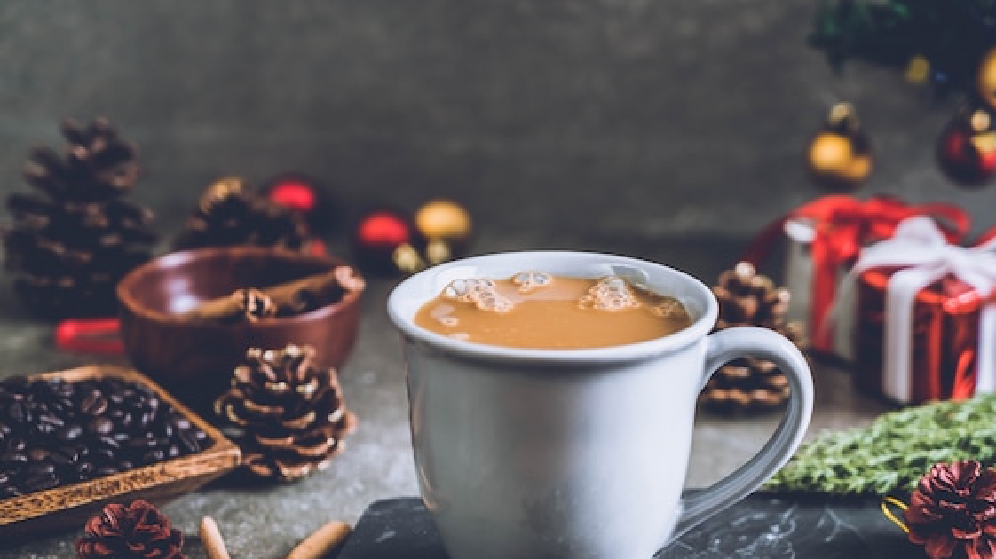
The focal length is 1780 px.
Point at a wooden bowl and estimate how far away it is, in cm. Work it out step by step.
Pixel: (219, 339)
Opposite edges: (121, 325), (359, 304)
Span in the image = sqrt((359 - 121)**2 + (325 - 304)**2) = 239 px
Real span ~ 9.2 cm
Distance from the camera = focal length * real span / span in the image = 1780 * 9.2 / 239 = 68.5 cm
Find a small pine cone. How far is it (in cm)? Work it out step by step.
Pixel: (750, 311)
Opposite edges: (746, 409), (755, 268)
Span in the image = sqrt((755 - 746)**2 + (409 - 268)**2) = 141 px
Real span ~ 5.8 cm
Distance from the camera = focal length * real span / span in the image = 1780 * 5.8 / 141 = 73.2 cm
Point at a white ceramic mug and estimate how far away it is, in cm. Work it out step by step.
Pixel: (572, 440)
Opposite edges: (423, 497), (799, 352)
Span in the image = sqrt((799 - 423)**2 + (497 - 352)**2) = 403 px
Real span ~ 11.9 cm
Distance from the camera = focal length * real span / span in the image = 1780 * 11.9 / 403 = 52.6 cm
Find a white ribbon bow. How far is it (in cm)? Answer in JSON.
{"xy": [964, 267], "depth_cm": 70.1}
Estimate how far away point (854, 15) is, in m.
0.799
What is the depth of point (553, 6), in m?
0.955
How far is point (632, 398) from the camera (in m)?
0.514
